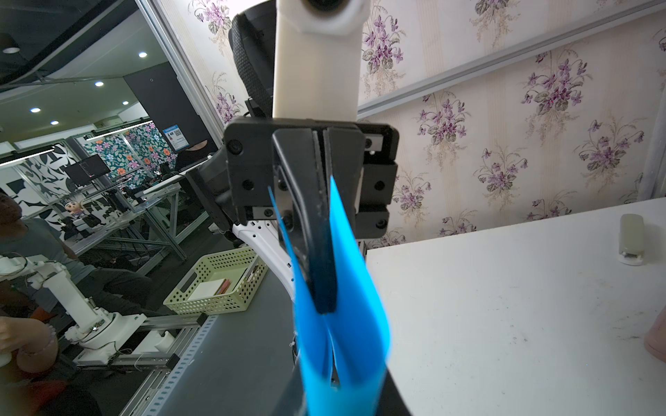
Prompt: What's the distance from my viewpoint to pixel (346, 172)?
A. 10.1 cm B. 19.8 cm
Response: A.

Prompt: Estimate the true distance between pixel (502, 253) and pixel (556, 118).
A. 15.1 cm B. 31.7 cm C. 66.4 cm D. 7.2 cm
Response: B.

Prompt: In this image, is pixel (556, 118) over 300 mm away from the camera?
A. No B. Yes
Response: B.

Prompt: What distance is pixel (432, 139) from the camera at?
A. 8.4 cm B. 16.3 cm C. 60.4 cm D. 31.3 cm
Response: C.

